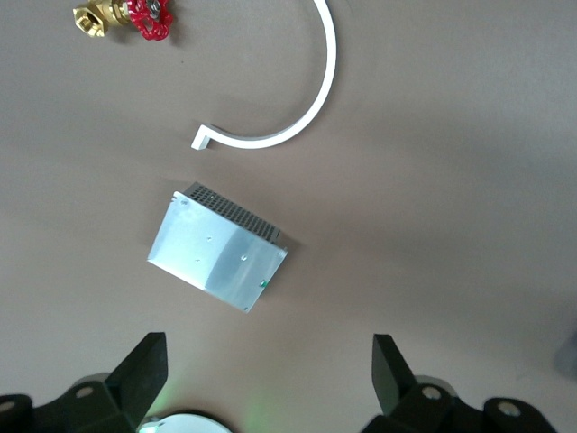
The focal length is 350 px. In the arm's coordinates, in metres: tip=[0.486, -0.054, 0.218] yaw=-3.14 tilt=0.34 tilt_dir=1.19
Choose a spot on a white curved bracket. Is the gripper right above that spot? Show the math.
White curved bracket: at (207, 133)
Going straight down, the gripper lands at: (308, 195)
Error right in the picture ≈ -0.095 m
Error up in the picture ≈ 0.069 m
Picture right, in the arm's axes = (cos(yaw), sin(yaw)) = (cos(-3.14), sin(-3.14)) = (-1.000, -0.002)
Picture up, in the arm's axes = (-sin(yaw), cos(yaw)) = (0.002, -1.000)
Move = error right · picture right + error up · picture up = -0.095 · (-1.000, -0.002) + 0.069 · (0.002, -1.000) = (0.095, -0.069) m
Goal = tip + move = (0.486, -0.054) + (0.095, -0.069) = (0.581, -0.123) m
Distance to move = √(0.095² + (-0.069)²) = 0.117 m
Lined up (within 0.02 m)? 0.117 ≥ 0.02, so no
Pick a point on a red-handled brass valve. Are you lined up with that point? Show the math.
Red-handled brass valve: at (95, 15)
Going straight down, the gripper lands at: (308, 195)
Error right in the picture ≈ -0.177 m
Error up in the picture ≈ 0.168 m
Picture right, in the arm's axes = (cos(yaw), sin(yaw)) = (cos(-3.14), sin(-3.14)) = (-1.000, -0.002)
Picture up, in the arm's axes = (-sin(yaw), cos(yaw)) = (0.002, -1.000)
Move = error right · picture right + error up · picture up = -0.177 · (-1.000, -0.002) + 0.168 · (0.002, -1.000) = (0.177, -0.168) m
Goal = tip + move = (0.486, -0.054) + (0.177, -0.168) = (0.663, -0.222) m
Distance to move = √(0.177² + (-0.168)²) = 0.244 m
Lined up (within 0.02 m)? 0.244 ≥ 0.02, so no
